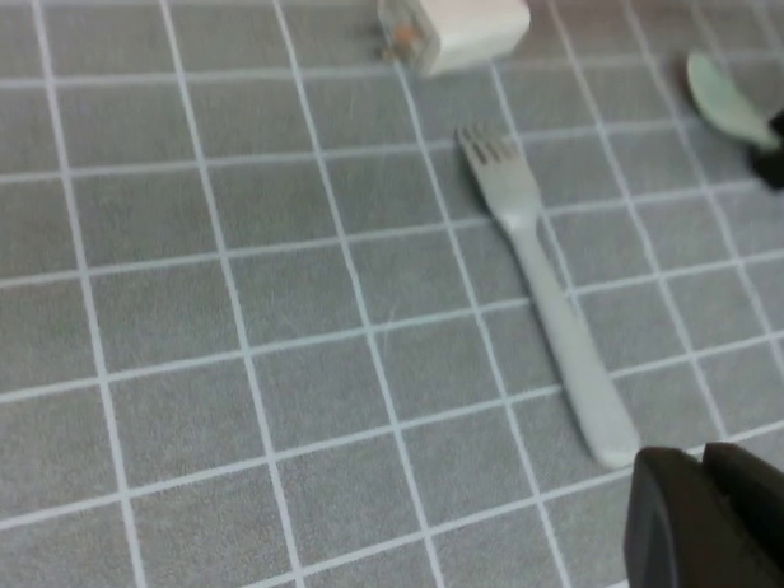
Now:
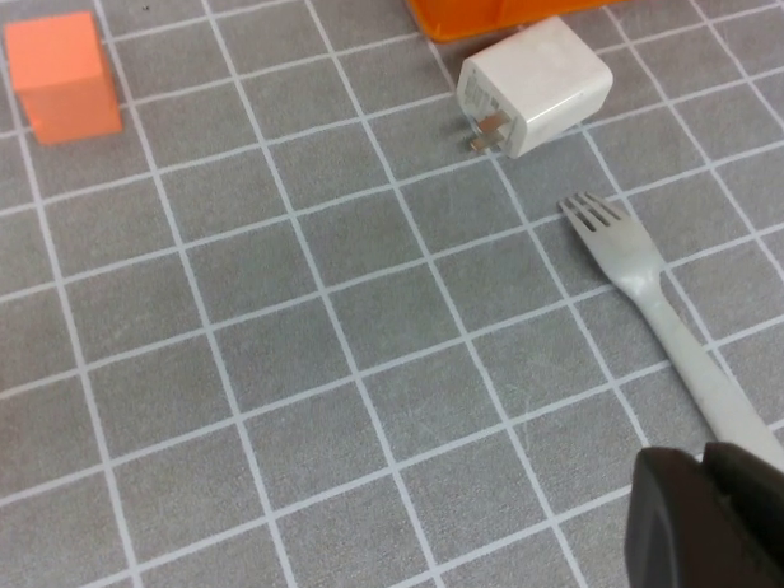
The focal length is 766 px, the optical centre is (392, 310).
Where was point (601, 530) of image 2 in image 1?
[440, 443]
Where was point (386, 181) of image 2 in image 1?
[288, 67]
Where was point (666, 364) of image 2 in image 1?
[527, 301]
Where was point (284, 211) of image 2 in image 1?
[173, 70]
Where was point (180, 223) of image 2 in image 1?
[53, 55]
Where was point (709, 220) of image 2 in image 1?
[591, 179]
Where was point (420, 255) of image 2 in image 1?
[311, 149]
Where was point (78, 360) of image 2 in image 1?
out of view
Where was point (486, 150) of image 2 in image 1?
[396, 63]
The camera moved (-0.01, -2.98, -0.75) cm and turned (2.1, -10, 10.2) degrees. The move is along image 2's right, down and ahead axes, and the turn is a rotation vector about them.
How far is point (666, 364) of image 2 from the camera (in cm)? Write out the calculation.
Same point in image 1: (527, 301)
Lens distortion: small
Corrected for the turn = (527, 301) rotated by (-2.1, 10, -10.2) degrees = (669, 292)
Shift in y = 292 - 364 = -72 px
Pixels from centre = 292 - 310 = -18 px
Depth = (focal length * move down - pixels from centre * move ahead) / shift = (766 * (-2.98) - (-18) * (-0.75)) / (-72) = (-2282.68 - 13.5) / (-72) = -2296.18 / (-72) = 31.9 cm
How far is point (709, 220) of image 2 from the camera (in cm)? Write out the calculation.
Same point in image 1: (591, 179)
Lens distortion: small
Corrected for the turn = (591, 179) rotated by (-2.1, 10, -10.2) degrees = (713, 153)
Shift in y = 153 - 220 = -67 px
Pixels from centre = 153 - 310 = -157 px
Depth = (focal length * move down - pixels from centre * move ahead) / shift = (766 * (-2.98) - (-157) * (-0.75)) / (-67) = (-2282.68 - 117.75) / (-67) = -2400.43 / (-67) = 35.8 cm
